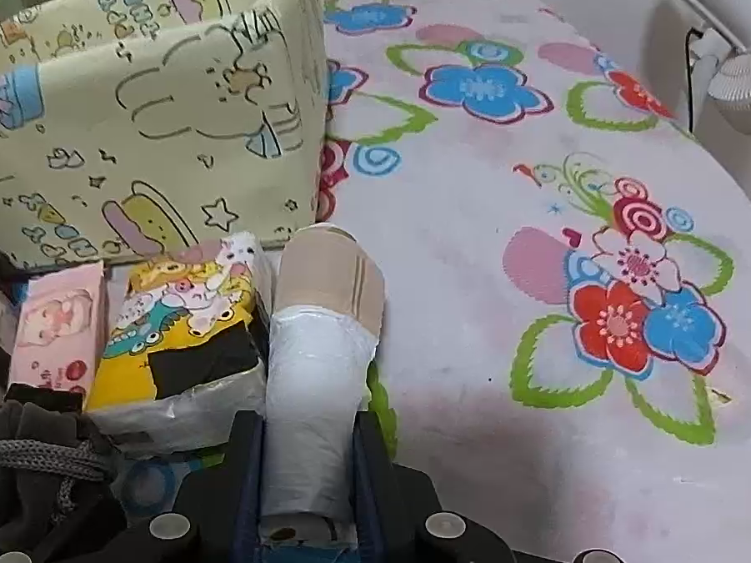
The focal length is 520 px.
Q: From this photo, how wide is the white roll near (324,350)? [centimetres] No need to be exact. Number only.
A: 2
Q: Report the depth value at the white roll near (324,350). [centimetres] No need to be exact. Number only.
A: 13
Q: In this picture, how far from the camera is the yellow cartoon-print fabric basket near (148,113)? [centimetres] No need to be exact. Number only.
A: 16
